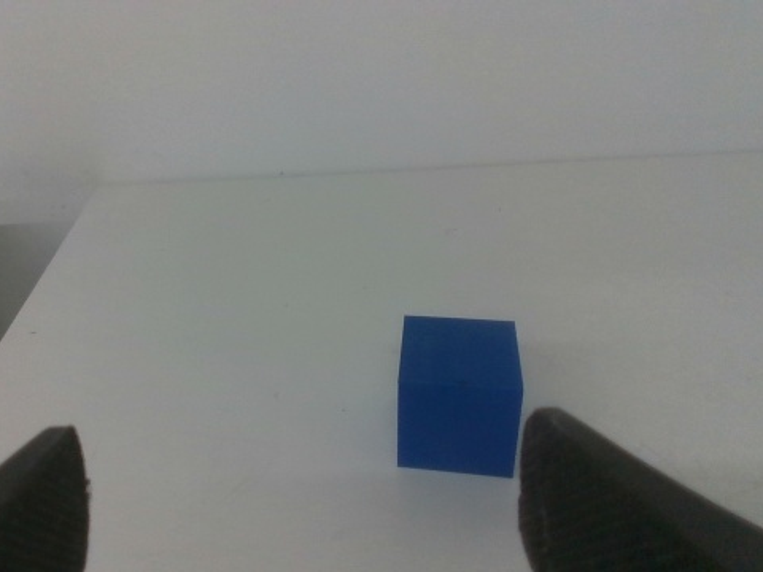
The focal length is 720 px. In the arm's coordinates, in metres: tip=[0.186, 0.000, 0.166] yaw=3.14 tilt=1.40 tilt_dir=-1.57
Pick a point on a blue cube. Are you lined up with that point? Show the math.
Blue cube: at (458, 394)
Where the gripper would land if lowered straight down: below the picture
Gap right in the picture: about 0.064 m
Gap up in the picture: about 0.150 m
Picture right, in the arm's axes = (cos(yaw), sin(yaw)) = (cos(3.14), sin(3.14)) = (-1.000, 0.002)
Picture up, in the arm's axes = (-sin(yaw), cos(yaw)) = (-0.002, -1.000)
Move = gap right * picture right + gap up * picture up = 0.064 * (-1.000, 0.002) + 0.150 * (-0.002, -1.000) = (-0.064, -0.150) m
Target = tip + move = (0.186, 0.000) + (-0.064, -0.150) = (0.122, -0.150) m
Length of the move = sqrt((-0.064)^2 + (-0.150)^2) = 0.163 m
Lined up (within 0.02 m)? 0.163 >= 0.02, so no
